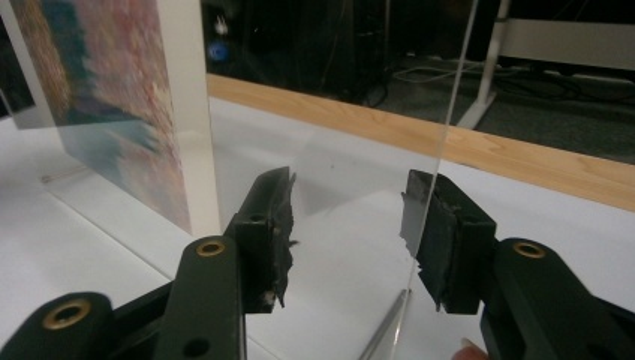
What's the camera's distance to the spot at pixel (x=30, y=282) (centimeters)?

22.4 centimeters

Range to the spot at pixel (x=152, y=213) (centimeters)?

26.6 centimeters

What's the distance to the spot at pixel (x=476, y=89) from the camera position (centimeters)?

167.9 centimeters

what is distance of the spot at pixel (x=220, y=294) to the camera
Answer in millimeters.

57 millimeters

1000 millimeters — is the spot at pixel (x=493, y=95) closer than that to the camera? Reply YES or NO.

NO

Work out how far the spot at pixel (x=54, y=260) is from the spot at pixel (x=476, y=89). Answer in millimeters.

1844 millimeters

